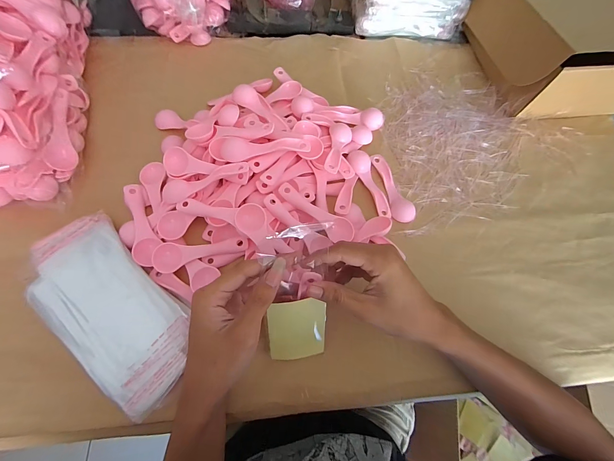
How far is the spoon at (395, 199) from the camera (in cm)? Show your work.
Edge pixels: (380, 155), (406, 223)
Real size across the view ≈ 10.4 cm
Size in pixels = √((406 - 380)² + (223 - 155)²) = 73 px
Focal length ≈ 280 px
Depth = focal length · real size / size in pixels = 280 · 10.4 / 73 = 39.9 cm
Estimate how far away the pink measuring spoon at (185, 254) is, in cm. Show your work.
Edge pixels: (152, 258), (244, 251)
Real size across the view ≈ 11.3 cm
Size in pixels = √((244 - 152)² + (258 - 251)²) = 92 px
Depth = focal length · real size / size in pixels = 280 · 11.3 / 92 = 34.4 cm
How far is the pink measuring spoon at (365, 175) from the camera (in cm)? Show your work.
Edge pixels: (353, 151), (390, 217)
Real size across the view ≈ 10.9 cm
Size in pixels = √((390 - 353)² + (217 - 151)²) = 76 px
Depth = focal length · real size / size in pixels = 280 · 10.9 / 76 = 40.2 cm
